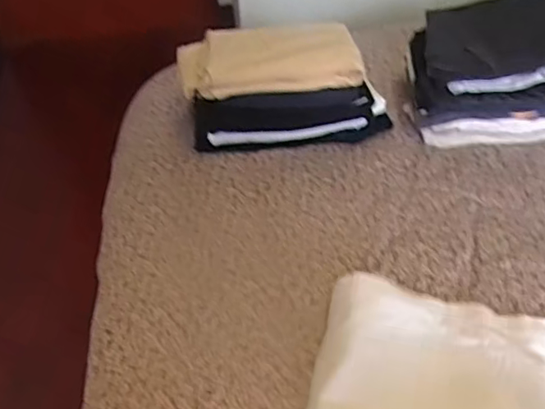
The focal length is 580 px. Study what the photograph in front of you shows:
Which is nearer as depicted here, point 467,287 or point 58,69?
point 467,287

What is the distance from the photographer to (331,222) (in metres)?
0.780

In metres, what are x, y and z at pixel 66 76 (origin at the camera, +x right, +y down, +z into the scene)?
(-0.813, -0.503, 2.292)

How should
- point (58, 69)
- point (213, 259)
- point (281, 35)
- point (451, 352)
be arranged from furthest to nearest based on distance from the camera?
point (58, 69), point (281, 35), point (213, 259), point (451, 352)

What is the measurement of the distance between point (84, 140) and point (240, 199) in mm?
1497

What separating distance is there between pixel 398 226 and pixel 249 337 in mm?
254

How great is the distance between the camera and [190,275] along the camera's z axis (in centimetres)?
73.1

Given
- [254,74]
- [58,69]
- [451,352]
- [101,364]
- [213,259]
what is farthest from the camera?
[58,69]

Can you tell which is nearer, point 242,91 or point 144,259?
point 144,259

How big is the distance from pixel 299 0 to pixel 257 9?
0.129m

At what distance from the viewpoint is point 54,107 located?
219.6 centimetres

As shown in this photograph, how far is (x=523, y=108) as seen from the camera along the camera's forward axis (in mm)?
855

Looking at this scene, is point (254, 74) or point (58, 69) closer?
point (254, 74)

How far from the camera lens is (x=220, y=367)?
0.634m

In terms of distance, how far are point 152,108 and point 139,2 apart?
1.415 metres

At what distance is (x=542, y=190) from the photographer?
2.619 ft

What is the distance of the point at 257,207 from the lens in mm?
810

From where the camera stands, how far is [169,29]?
234.0 centimetres

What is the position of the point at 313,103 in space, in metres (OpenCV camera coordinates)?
(0.062, -0.154, 0.884)

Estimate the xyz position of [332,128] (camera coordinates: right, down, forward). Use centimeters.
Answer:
(9.5, -12.1, 91.7)

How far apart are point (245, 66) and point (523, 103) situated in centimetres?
41.2

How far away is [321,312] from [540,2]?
53.3cm

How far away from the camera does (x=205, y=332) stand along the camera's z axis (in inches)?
26.28
